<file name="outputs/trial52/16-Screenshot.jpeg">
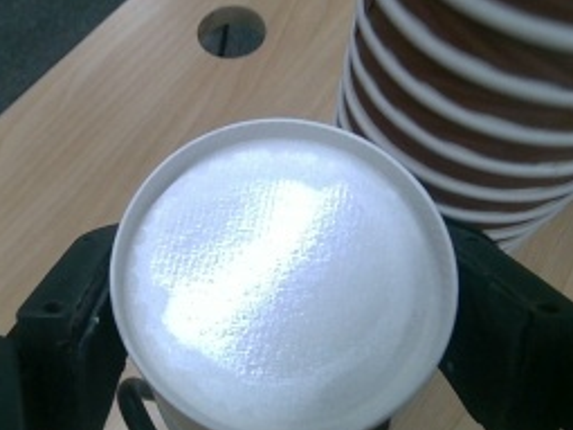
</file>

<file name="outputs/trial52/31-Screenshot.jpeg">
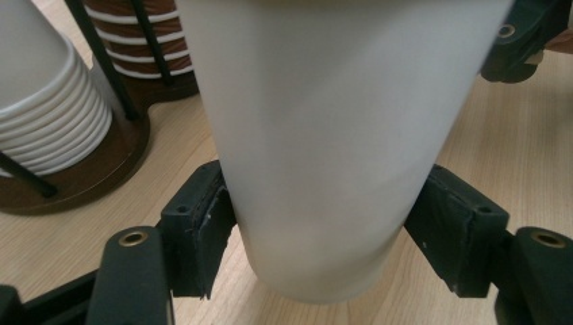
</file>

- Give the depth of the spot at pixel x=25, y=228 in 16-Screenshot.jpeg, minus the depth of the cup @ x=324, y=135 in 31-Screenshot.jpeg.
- 229 mm
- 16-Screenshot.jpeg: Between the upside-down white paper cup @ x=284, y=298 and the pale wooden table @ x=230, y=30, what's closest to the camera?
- The upside-down white paper cup
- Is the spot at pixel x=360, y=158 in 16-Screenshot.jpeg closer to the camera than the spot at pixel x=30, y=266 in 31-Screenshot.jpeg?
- Yes
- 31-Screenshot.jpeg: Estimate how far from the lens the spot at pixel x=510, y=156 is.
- 210 mm
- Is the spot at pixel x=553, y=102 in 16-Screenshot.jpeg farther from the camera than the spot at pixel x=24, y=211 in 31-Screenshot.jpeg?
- No
